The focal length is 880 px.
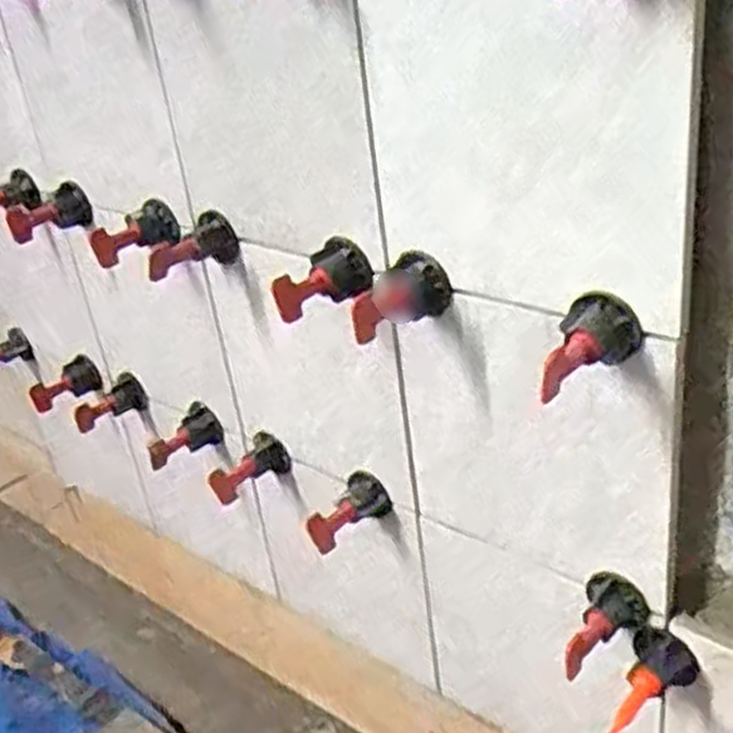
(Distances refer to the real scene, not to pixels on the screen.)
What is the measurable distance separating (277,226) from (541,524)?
0.689 feet

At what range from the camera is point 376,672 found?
0.632 meters

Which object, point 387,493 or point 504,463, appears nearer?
point 504,463

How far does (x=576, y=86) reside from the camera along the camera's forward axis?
0.320 m

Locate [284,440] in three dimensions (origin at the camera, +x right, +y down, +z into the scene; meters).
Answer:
(-0.051, 0.047, 0.563)

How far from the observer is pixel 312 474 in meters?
0.564

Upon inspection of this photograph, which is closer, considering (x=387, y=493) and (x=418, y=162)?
(x=418, y=162)

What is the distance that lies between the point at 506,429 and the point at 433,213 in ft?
0.378

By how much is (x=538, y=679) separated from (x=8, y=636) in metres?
0.919

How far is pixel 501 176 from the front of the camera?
361 millimetres

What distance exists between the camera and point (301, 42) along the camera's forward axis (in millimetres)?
394

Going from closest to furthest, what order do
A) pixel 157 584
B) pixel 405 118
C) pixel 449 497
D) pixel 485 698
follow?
pixel 405 118
pixel 449 497
pixel 485 698
pixel 157 584

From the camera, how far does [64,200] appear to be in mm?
583

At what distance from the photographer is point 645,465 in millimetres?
382

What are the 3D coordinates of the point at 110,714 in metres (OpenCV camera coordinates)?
(-0.305, 0.416, 1.082)

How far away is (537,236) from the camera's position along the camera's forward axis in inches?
14.28

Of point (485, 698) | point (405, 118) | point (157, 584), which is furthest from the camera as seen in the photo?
point (157, 584)

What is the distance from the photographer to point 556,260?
0.361 metres

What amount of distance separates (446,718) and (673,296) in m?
0.381

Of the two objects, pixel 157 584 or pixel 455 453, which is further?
pixel 157 584

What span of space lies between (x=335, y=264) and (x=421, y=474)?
0.429 feet

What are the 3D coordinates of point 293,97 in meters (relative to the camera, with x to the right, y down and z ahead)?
(-0.035, -0.129, 0.420)

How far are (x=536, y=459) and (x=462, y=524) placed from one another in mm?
79
